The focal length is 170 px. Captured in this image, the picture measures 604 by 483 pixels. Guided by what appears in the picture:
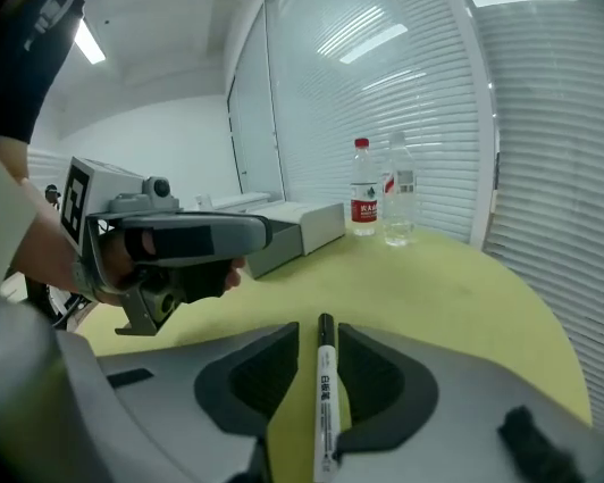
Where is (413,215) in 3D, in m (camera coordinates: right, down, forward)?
(0.226, -0.053, 0.305)

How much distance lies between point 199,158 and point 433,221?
335.3cm

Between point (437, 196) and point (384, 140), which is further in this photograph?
point (384, 140)

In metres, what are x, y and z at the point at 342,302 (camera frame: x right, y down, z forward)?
(0.052, 0.081, 0.214)

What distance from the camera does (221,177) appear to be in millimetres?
2836

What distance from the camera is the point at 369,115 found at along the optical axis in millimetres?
462

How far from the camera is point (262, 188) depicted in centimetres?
167.1

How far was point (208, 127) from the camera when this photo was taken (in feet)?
8.179

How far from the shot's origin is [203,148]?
8.420 ft

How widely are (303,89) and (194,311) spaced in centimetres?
99.1

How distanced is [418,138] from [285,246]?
1.461 feet

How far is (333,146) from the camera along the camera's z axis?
659 millimetres

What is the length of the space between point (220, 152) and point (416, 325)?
3.418m

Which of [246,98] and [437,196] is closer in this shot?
[437,196]

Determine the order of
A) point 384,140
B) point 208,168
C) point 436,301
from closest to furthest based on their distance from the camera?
point 436,301
point 384,140
point 208,168

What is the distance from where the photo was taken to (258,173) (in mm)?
1679

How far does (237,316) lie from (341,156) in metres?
0.661

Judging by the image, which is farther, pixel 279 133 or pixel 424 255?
pixel 279 133

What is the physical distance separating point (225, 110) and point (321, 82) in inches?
115.41

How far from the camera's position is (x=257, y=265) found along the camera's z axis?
29.2 centimetres

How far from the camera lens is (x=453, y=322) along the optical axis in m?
0.142

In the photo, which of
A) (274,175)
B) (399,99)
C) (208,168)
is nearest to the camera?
(399,99)

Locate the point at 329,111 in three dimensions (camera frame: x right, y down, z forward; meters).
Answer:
(0.108, -0.538, 0.606)
